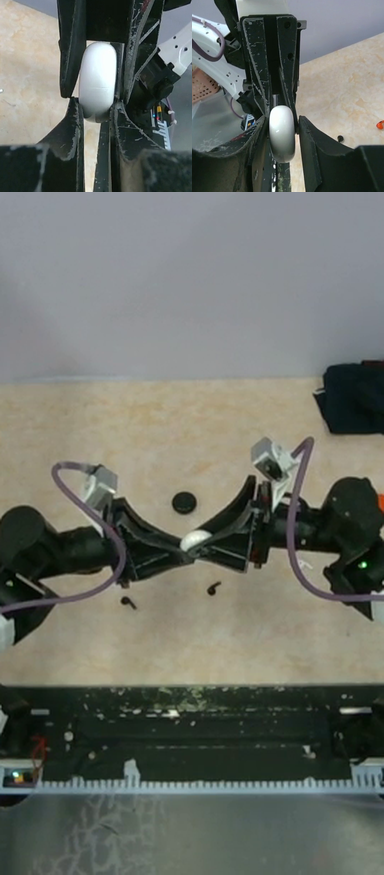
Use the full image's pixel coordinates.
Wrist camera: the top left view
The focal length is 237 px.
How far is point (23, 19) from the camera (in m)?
0.65
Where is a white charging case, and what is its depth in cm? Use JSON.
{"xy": [98, 79], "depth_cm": 12.3}
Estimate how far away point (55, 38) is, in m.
0.65
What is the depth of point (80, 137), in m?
0.09
